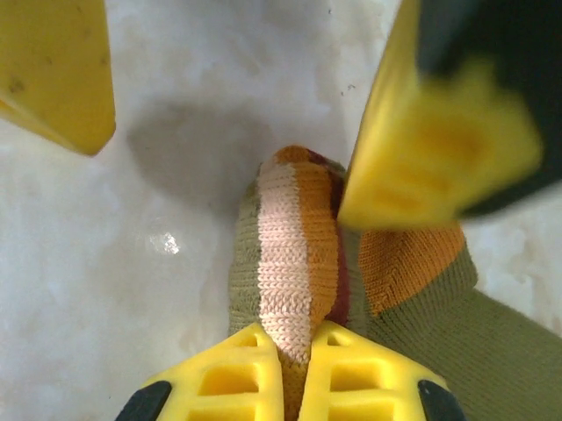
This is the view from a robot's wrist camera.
For the point at (94, 71) and the point at (235, 82), whose distance to the camera is larger?
The point at (235, 82).
I need to know: is the point at (479, 379) nearer the camera than the point at (123, 156) is? True or false?
False.
Length of the straight line joining the point at (116, 202) and the point at (415, 249)?
Approx. 10.1 centimeters.
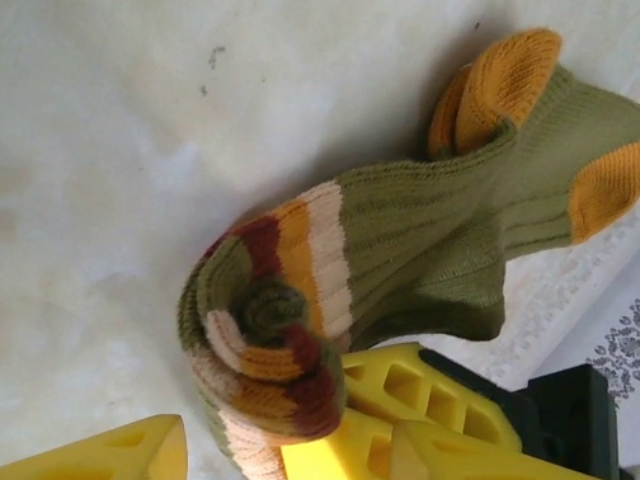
For the point at (178, 32) and the point at (597, 238), whose distance to the camera is larger?
The point at (597, 238).
I need to know: is the point at (104, 13) nearer the camera than the point at (459, 142) is? True or false?
True.
Length of the straight line joining the point at (597, 238) and the point at (104, 13)?
Approx. 47.4 centimeters.
